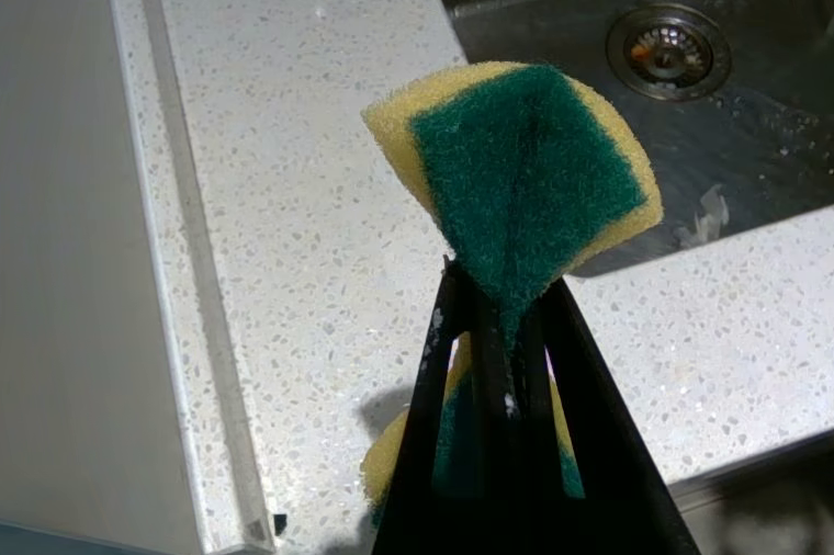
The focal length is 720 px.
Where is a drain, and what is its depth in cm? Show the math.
Pixel: (669, 49)
Edge pixels: (607, 52), (729, 52)
Size in the image = 729 − 607 = 122 px
Actual size ≈ 11.1 cm
Distance = focal length × actual size / size in the image = 720 × 11.1 / 122 = 65.5 cm
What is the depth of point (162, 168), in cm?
28.2
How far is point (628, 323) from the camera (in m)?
0.292
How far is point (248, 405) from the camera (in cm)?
27.8
